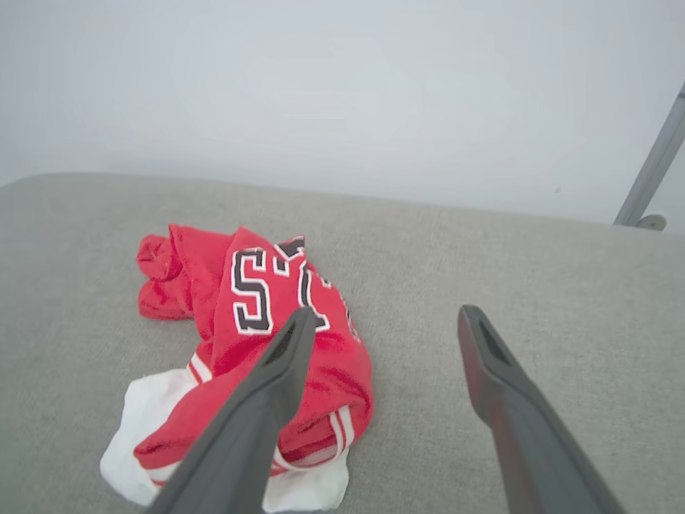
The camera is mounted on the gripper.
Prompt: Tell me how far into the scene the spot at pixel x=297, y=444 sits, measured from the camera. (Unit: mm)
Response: 190 mm

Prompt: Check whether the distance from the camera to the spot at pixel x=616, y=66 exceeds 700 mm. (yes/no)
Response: No

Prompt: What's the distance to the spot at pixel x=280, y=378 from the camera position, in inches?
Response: 3.2 in

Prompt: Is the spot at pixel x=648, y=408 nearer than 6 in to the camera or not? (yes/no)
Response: No

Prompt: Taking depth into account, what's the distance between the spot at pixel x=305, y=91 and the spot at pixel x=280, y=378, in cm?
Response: 55.6 cm

